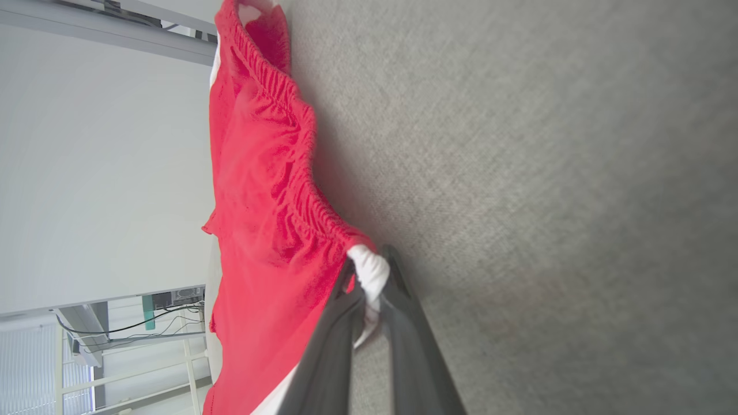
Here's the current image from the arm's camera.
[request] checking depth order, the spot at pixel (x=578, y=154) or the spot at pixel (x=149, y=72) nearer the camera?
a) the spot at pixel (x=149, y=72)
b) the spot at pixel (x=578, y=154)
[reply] b
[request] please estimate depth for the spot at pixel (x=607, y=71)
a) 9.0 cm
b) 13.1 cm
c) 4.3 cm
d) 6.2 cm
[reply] d
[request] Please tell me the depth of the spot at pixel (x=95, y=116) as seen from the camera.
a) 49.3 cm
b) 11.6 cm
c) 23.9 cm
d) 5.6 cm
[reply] a
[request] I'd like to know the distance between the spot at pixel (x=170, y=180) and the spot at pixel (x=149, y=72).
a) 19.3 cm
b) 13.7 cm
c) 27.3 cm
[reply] c
